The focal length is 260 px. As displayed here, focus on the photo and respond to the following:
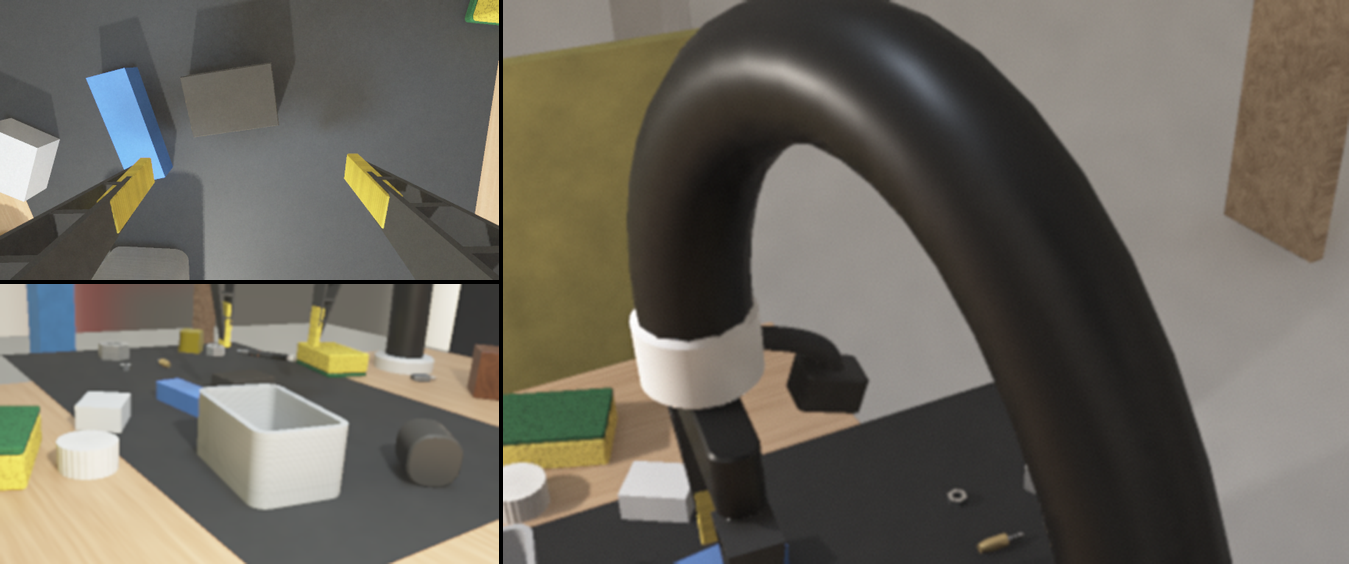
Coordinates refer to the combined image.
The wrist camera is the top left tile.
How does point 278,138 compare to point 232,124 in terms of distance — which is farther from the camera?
point 278,138

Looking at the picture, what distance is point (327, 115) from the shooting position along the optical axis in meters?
0.198

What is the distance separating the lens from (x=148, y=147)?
18.8 centimetres

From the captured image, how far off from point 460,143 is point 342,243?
128 mm

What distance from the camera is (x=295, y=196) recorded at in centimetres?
21.9

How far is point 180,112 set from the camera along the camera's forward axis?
0.200 m

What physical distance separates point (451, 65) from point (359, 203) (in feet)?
0.411

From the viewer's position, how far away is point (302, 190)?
0.218m

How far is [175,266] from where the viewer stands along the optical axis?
22.1 cm

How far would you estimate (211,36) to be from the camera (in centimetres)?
18.3

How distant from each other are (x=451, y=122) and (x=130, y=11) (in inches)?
9.94

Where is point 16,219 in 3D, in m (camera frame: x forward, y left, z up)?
(0.233, 0.214, -0.072)

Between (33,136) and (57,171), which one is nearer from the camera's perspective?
(33,136)

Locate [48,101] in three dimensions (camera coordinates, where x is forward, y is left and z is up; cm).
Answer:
(20.0, 15.8, 3.1)

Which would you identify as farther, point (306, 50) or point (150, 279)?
point (150, 279)

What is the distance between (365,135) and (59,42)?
24.1 cm

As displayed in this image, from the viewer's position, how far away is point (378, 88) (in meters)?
0.191

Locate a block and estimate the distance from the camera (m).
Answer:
(231, 100), 0.171 m
